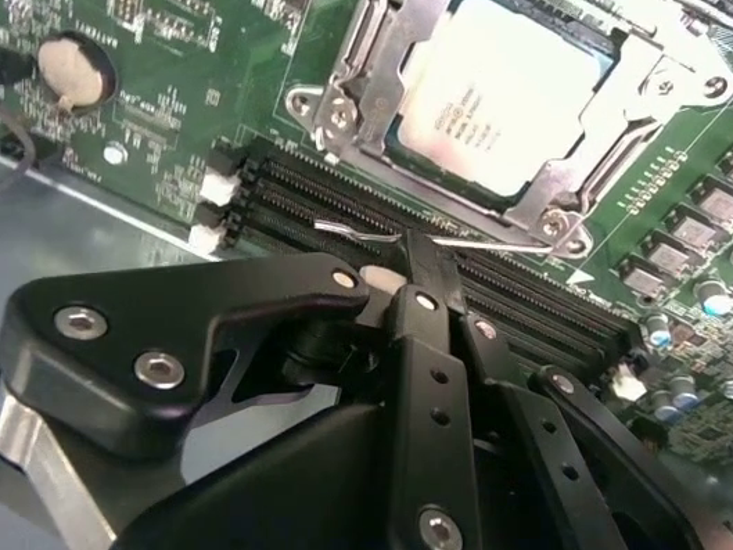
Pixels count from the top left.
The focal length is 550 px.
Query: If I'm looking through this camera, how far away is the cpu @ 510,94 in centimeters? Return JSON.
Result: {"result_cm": 14.2}
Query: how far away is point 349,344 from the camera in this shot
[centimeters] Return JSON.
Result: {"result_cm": 11.1}
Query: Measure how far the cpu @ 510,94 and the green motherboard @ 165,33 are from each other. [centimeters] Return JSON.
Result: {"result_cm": 10.0}
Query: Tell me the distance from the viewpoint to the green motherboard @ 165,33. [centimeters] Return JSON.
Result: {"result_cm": 16.1}
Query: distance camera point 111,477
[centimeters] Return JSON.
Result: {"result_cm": 6.6}
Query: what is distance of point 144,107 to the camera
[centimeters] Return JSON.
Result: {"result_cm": 17.7}
